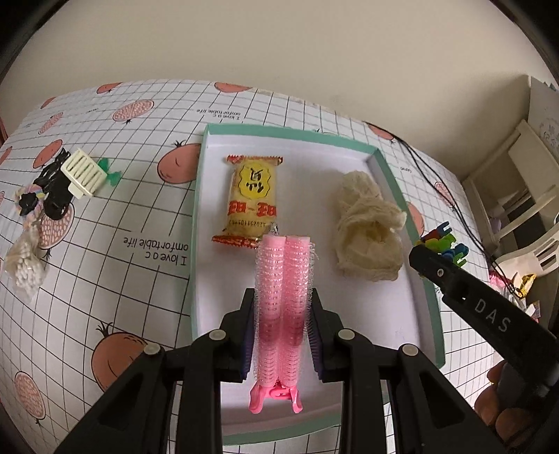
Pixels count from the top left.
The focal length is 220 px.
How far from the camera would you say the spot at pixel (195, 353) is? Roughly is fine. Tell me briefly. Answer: The camera is 6 cm from the spot at pixel (195, 353).
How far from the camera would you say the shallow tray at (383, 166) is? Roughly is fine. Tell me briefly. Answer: The camera is 25 cm from the shallow tray at (383, 166).
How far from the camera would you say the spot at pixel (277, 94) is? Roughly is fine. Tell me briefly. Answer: The camera is 31 cm from the spot at pixel (277, 94).
